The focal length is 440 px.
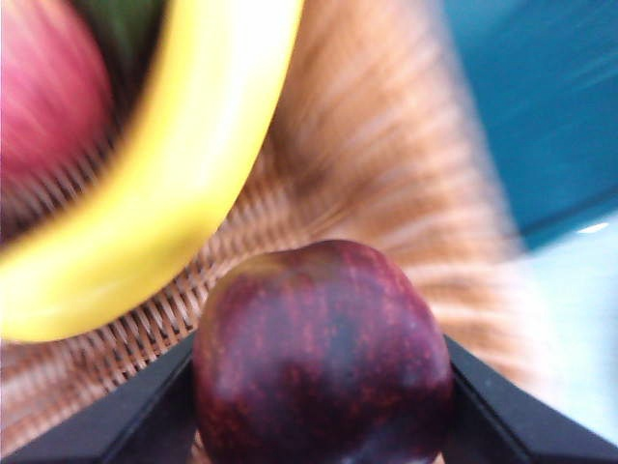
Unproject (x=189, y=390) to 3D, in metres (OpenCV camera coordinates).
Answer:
(-0.029, 0.037, 0.102)

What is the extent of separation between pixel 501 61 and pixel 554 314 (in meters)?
0.135

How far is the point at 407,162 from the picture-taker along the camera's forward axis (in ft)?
0.534

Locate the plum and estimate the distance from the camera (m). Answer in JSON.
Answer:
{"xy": [324, 358], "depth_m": 0.083}

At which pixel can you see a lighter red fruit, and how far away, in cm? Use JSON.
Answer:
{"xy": [42, 92], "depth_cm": 13.8}

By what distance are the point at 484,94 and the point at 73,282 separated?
0.204m

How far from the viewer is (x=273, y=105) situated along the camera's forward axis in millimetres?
165

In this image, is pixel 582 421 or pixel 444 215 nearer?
pixel 444 215

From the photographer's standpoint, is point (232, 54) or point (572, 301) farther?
point (572, 301)

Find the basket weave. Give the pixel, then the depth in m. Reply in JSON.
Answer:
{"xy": [386, 173], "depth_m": 0.174}

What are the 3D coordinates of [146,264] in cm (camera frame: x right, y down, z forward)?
(-6.1, 1.1, 15.9)

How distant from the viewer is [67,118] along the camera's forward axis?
14.9 cm

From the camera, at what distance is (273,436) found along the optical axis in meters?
0.082

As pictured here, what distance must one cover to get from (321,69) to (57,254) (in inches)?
4.81

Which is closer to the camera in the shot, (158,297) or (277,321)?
(277,321)

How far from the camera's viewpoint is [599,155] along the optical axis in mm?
232

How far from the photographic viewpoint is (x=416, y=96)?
0.525 ft

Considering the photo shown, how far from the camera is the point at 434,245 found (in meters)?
0.168

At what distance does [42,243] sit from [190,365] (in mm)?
89

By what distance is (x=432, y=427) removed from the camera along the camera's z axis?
8.6cm
